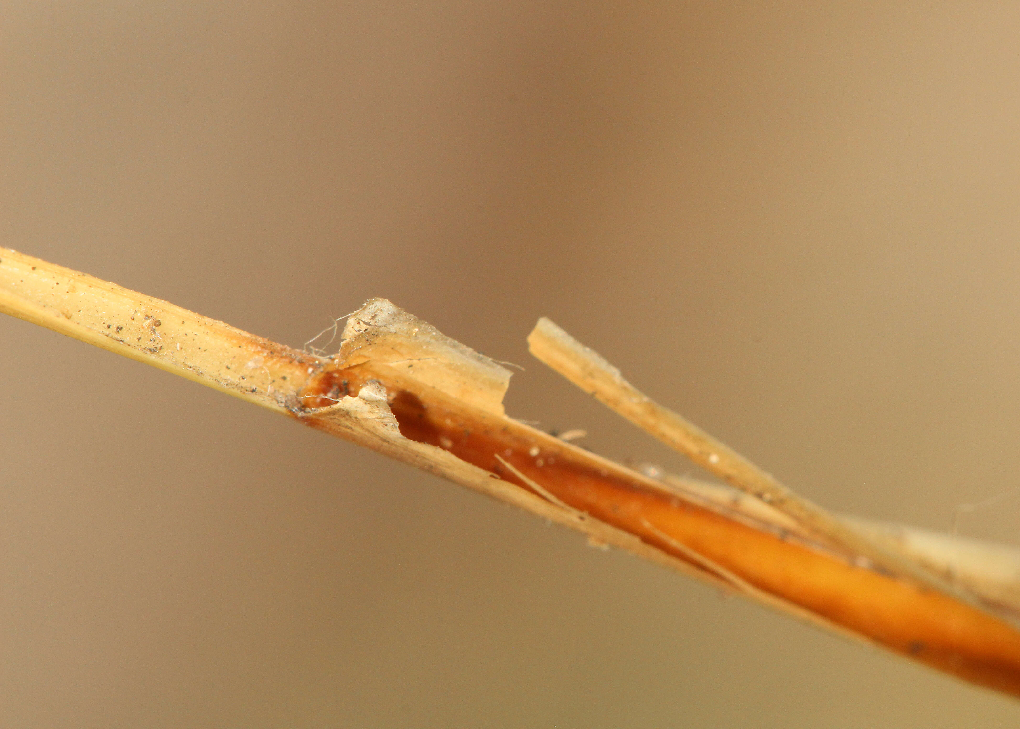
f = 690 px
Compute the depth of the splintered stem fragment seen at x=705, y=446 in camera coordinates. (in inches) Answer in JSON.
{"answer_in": 0.6}
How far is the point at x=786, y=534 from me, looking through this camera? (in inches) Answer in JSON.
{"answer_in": 0.6}
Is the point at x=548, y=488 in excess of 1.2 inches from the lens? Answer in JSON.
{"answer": false}
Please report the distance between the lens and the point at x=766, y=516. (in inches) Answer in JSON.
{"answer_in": 0.6}
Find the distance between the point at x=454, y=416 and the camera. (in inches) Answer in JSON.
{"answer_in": 0.6}
